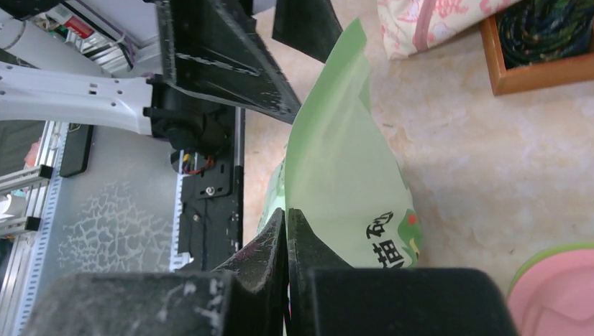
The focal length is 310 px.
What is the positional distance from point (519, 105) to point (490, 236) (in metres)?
0.163

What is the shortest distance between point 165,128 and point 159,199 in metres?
0.193

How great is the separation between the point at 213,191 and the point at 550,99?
468 millimetres

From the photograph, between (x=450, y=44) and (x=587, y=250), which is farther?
(x=450, y=44)

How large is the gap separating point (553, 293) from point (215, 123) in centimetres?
45.4

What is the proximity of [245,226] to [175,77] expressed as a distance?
321 mm

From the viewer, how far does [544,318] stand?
0.224 metres

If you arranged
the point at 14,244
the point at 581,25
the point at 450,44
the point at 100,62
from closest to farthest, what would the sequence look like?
the point at 581,25 → the point at 450,44 → the point at 14,244 → the point at 100,62

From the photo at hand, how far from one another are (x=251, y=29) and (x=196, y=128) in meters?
0.300

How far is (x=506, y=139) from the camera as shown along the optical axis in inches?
14.27

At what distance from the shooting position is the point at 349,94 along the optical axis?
15.6cm

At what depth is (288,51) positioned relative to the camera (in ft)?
1.784

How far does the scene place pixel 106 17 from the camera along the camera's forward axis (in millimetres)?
662

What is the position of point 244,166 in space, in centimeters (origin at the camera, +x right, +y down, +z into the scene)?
(-8.5, -0.2, 50.8)

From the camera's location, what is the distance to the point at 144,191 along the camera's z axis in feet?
1.887

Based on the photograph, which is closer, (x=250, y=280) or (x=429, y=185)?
(x=250, y=280)

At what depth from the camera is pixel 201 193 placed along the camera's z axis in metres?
0.516

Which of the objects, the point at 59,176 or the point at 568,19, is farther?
the point at 59,176

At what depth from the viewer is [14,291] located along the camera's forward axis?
63.8cm

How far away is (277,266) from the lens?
0.086 metres

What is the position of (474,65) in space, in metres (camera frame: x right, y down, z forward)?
(0.232, -0.134, 0.405)

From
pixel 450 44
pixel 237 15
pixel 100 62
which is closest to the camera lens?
pixel 237 15

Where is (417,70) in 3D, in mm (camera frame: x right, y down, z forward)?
(169, -138, 435)
